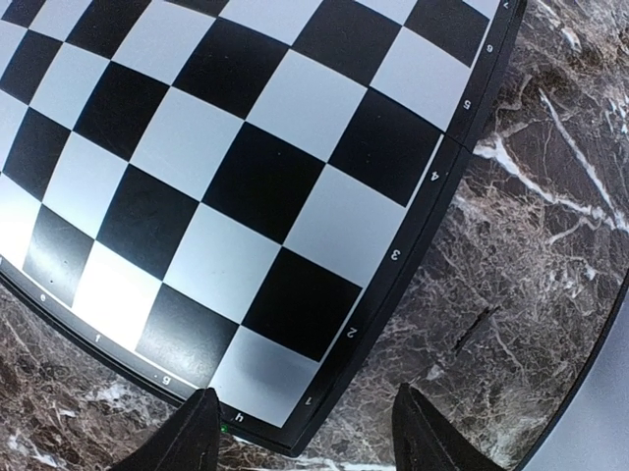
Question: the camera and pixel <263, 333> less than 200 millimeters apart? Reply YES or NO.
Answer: YES

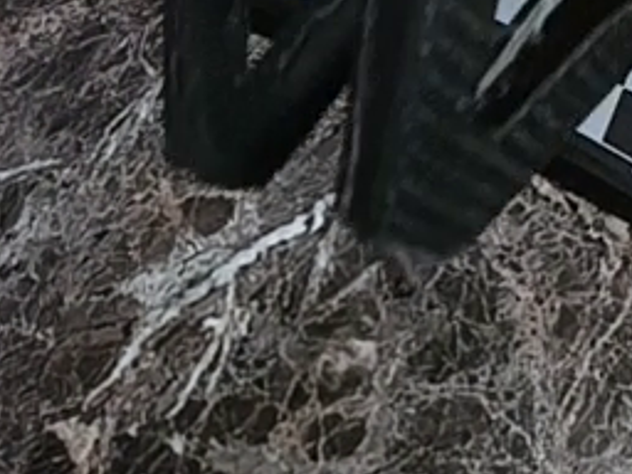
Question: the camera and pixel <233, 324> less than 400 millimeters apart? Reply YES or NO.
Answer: YES

